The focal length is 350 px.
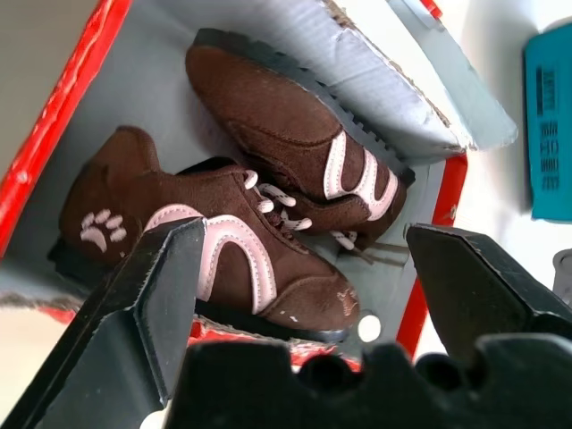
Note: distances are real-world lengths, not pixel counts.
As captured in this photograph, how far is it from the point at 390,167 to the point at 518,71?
0.24 meters

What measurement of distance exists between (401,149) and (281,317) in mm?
135

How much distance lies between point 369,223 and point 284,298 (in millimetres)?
78

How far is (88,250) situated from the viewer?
133 millimetres

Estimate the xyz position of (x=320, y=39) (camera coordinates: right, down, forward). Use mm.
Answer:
(18, -81, 164)

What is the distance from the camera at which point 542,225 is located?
1.227ft

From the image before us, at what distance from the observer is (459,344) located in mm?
76

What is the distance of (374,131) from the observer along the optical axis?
0.22 m

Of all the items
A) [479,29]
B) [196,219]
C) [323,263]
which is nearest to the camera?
[196,219]

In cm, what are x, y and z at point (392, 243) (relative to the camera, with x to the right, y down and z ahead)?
(7.4, 2.0, 23.5)

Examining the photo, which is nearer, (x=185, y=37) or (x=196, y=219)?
(x=196, y=219)

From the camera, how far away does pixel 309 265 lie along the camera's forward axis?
0.593ft

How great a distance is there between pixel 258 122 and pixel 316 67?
0.154 feet

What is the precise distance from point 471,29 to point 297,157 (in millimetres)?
253

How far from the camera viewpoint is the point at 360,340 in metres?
0.22

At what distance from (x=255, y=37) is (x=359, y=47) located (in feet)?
0.17

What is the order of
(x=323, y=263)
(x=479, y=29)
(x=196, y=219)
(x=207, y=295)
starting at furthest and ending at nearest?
(x=479, y=29)
(x=323, y=263)
(x=207, y=295)
(x=196, y=219)

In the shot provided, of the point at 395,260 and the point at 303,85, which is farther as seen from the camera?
the point at 395,260

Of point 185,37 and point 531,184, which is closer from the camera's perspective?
point 185,37

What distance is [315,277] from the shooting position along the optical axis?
0.591 feet

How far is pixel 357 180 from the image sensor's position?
0.637 ft

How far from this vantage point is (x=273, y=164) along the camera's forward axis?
180mm

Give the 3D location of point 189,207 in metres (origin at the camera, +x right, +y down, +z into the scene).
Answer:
(-0.037, -0.002, 0.142)
